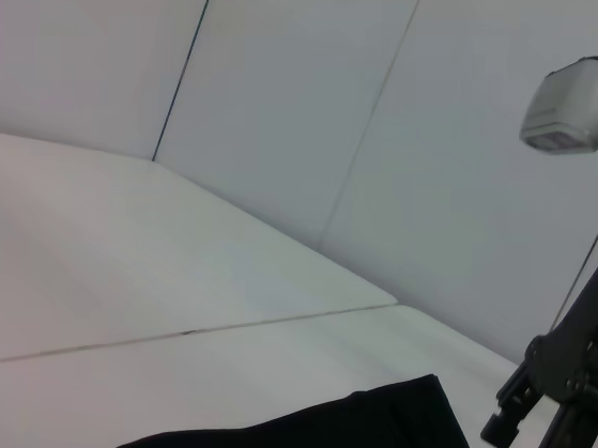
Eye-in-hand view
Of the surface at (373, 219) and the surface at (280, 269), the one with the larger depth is the surface at (373, 219).
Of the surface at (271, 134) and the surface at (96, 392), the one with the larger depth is the surface at (271, 134).
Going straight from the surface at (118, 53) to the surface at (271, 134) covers 27.9 cm.
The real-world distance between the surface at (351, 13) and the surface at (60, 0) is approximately 43.9 cm.
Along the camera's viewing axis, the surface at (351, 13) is 104.0 cm out.
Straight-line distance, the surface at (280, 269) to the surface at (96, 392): 45.2 cm.
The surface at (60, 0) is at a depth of 97.7 cm.
